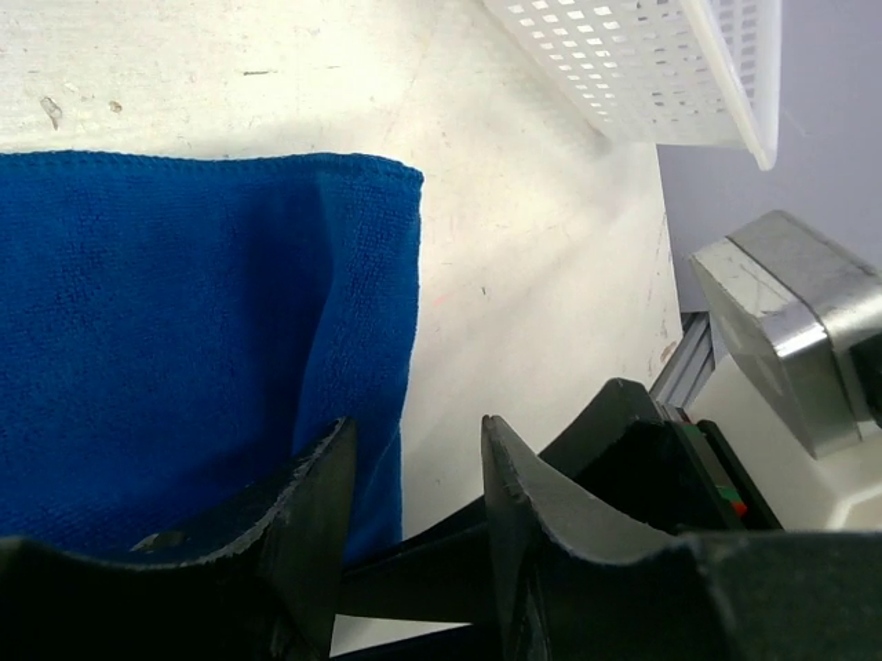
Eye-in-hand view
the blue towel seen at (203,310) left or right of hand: left
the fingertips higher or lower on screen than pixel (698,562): higher
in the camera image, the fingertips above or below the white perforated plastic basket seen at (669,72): below
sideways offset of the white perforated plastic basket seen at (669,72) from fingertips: right: 11.8cm
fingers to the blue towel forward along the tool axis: 2.7cm
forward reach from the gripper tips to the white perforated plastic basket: 19.1cm
